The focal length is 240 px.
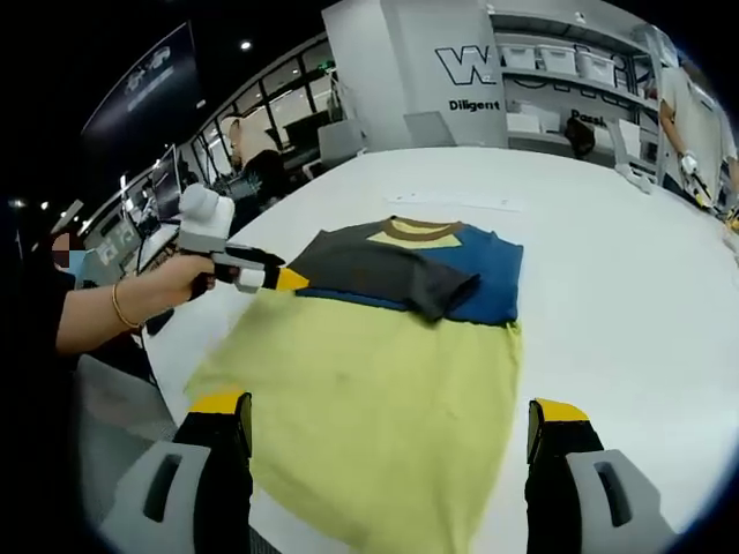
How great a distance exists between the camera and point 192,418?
0.06 m

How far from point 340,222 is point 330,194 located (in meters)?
0.23

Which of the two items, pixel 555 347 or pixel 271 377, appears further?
pixel 271 377

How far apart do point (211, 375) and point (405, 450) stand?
0.26 metres

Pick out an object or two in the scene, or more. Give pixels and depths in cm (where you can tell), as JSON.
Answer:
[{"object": "white table", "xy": [612, 277]}, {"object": "garment", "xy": [381, 392], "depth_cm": 20.3}]

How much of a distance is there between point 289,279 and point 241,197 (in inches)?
103.19

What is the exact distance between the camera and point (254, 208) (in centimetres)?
223.8

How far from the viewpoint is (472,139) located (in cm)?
208.2

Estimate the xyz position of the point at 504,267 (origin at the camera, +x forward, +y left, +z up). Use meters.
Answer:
(0.276, -0.151, 0.027)

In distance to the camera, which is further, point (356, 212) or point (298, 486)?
point (356, 212)

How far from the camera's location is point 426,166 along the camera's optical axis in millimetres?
692

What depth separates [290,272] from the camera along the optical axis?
27.9 cm

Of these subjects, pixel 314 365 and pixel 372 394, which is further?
pixel 314 365

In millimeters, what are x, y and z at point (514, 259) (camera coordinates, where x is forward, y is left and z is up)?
(285, -173, 39)

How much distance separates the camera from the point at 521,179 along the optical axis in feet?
1.66

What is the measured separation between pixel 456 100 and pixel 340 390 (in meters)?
2.74

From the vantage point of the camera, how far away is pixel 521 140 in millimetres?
1432

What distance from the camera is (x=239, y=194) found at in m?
2.26
